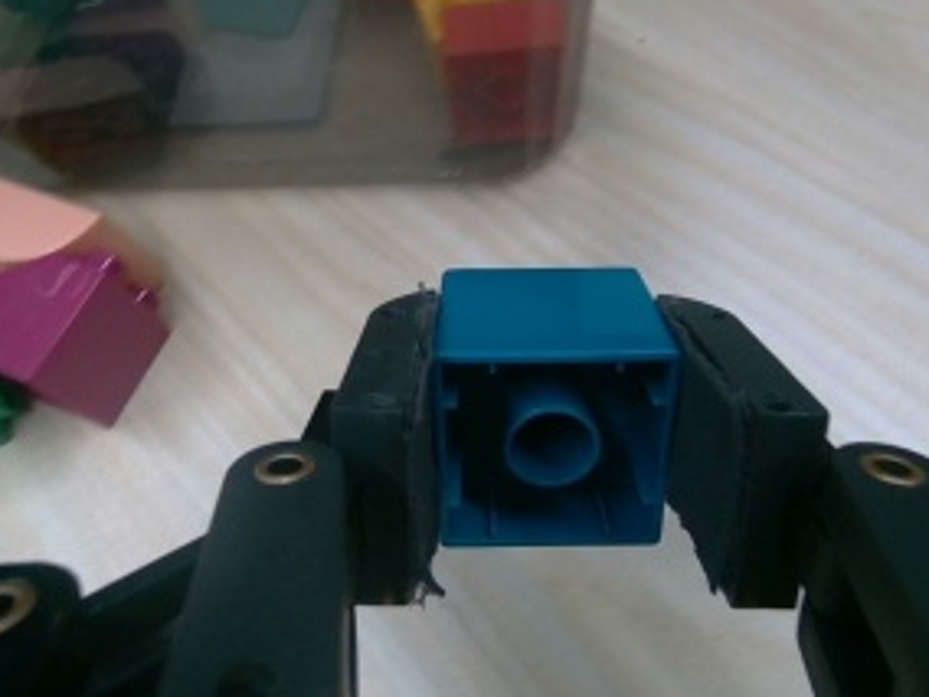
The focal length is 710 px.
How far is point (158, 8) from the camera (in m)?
0.15
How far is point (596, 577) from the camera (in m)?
0.15
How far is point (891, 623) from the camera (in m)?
0.05
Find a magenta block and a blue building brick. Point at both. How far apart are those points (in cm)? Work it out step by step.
Magenta block: pixel (50, 325), depth ≈ 15.4 cm
Blue building brick: pixel (557, 355), depth ≈ 8.7 cm
Gap in the image plane ≈ 10.3 cm
Depth gap = 15.4 − 8.7 = 6.7 cm
Total distance = √(gap in the image plane² + depth gap²) = √(10.3² + 6.7²) = 12.3 cm
